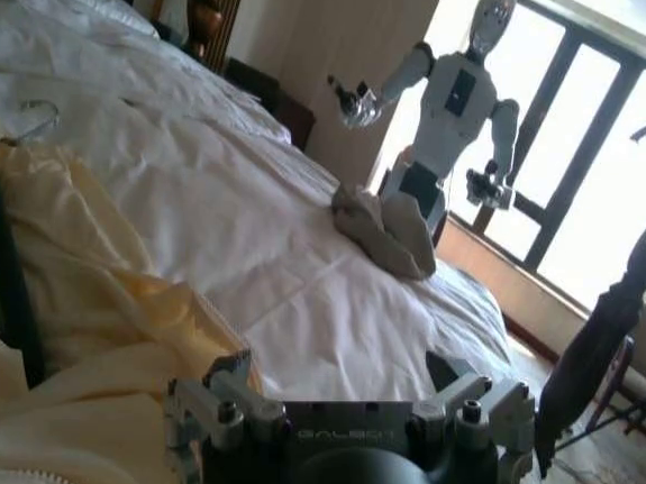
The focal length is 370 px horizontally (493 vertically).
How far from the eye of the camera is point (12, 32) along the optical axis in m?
0.696

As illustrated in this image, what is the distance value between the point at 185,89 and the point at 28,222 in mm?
806

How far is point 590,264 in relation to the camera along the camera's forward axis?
3887mm

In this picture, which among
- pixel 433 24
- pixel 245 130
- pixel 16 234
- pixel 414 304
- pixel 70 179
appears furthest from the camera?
pixel 433 24

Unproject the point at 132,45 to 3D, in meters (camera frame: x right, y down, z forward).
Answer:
(-0.572, -0.442, 1.074)

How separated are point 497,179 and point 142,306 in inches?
61.02

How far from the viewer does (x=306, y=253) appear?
0.737 m

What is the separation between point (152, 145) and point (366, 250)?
55.7 centimetres

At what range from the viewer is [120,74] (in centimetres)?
90.4

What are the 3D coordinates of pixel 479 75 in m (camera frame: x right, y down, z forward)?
(0.670, -0.536, 1.570)

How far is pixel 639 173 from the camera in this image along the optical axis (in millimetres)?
3703

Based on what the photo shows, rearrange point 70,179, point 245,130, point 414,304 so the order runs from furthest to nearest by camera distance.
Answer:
point 245,130, point 414,304, point 70,179

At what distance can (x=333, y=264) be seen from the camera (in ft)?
2.456

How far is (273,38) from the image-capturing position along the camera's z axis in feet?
10.848

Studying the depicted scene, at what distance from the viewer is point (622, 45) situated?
12.092ft

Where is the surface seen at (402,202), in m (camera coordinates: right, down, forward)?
(0.267, -0.100, 1.234)

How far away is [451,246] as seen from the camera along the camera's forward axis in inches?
163.29

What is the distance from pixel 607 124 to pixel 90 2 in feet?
14.892

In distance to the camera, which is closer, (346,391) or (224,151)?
(346,391)

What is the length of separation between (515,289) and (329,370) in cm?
399.4

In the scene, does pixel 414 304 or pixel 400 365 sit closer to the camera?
pixel 400 365

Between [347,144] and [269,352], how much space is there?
10.028ft

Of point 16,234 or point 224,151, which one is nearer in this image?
point 16,234
